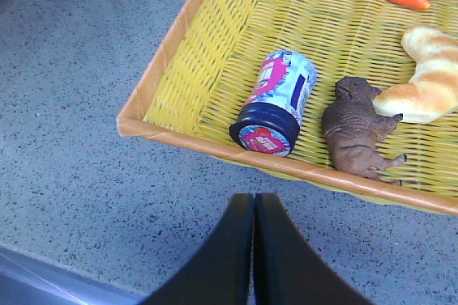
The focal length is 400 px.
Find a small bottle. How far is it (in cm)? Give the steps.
Position in the image: (266, 127)
Edges: (253, 91), (302, 115)
Span in the image = √((302 − 253)² + (115 − 91)²) = 55 px
Physical span ≈ 4.1 cm
Distance = focal length × physical span ÷ span in the image = 400 × 4.1 ÷ 55 = 29.8 cm
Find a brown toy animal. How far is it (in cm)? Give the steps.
Position in the image: (352, 126)
Edges: (323, 133), (396, 125)
Span in the image = √((396 − 323)² + (133 − 125)²) = 73 px
Physical span ≈ 5.6 cm
Distance = focal length × physical span ÷ span in the image = 400 × 5.6 ÷ 73 = 30.7 cm
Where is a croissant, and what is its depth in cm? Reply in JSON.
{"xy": [443, 82], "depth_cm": 31.9}
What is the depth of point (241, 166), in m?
0.322
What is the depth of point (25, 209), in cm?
30.0
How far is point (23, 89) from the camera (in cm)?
36.1
